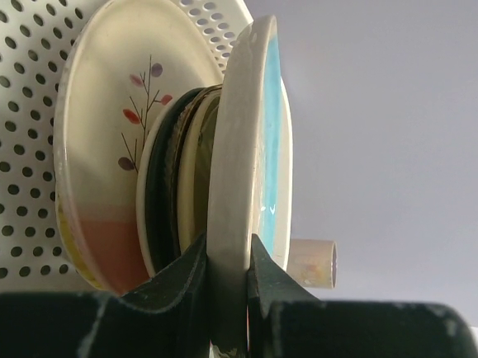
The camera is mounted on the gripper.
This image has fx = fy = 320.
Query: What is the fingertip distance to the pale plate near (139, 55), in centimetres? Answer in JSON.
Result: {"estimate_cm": 12.1}
